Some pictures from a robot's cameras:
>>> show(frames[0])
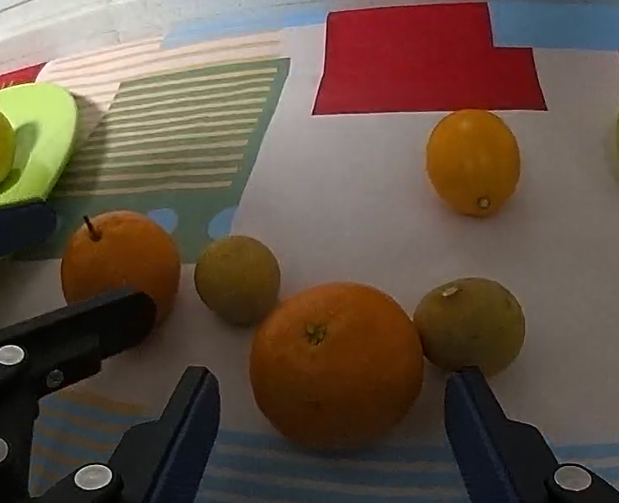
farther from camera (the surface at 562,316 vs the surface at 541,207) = surface at 541,207
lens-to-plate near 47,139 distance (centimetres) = 23.9
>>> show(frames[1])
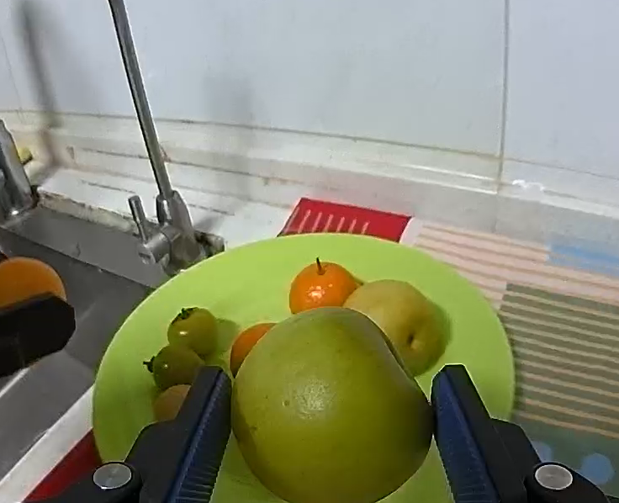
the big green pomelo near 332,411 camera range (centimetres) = 9.8
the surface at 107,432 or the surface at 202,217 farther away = surface at 202,217
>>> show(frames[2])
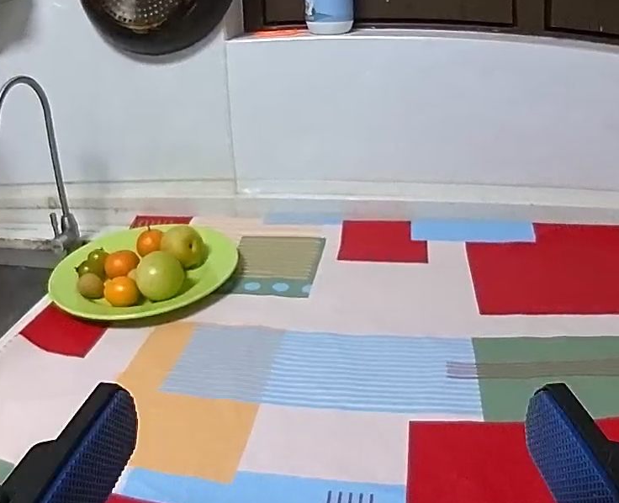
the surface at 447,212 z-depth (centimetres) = 64.2
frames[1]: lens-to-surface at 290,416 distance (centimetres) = 10.0
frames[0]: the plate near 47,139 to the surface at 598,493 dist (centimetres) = 26.8
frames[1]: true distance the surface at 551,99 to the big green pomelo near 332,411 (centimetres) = 26.7
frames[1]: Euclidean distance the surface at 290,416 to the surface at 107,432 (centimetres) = 17.6
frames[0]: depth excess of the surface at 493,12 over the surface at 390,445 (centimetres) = 11.2
